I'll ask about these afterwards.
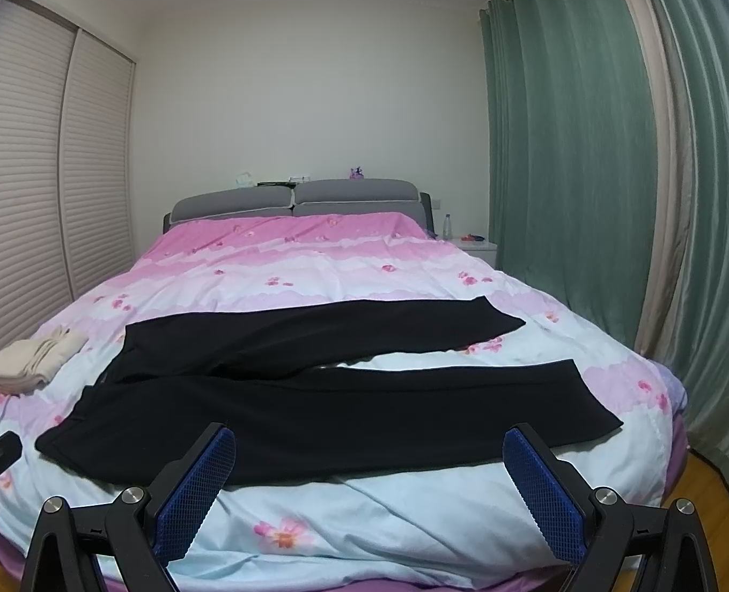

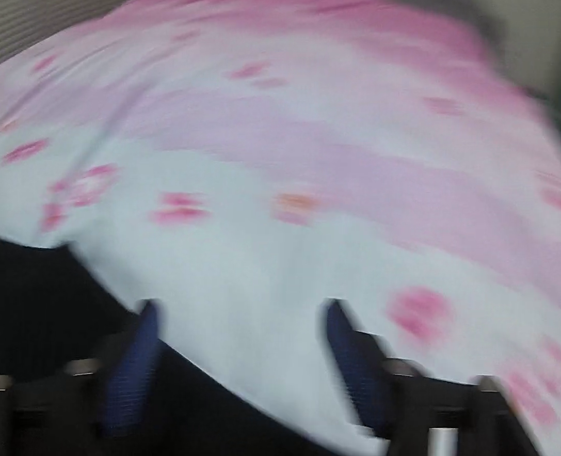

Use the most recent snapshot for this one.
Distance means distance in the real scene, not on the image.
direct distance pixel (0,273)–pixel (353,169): 0.4 metres
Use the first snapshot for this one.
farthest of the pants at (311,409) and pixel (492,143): pixel (492,143)
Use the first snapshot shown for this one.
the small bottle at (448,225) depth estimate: 2.6 metres
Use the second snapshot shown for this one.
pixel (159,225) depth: 0.3 metres
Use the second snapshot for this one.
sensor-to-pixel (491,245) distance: 0.3 metres
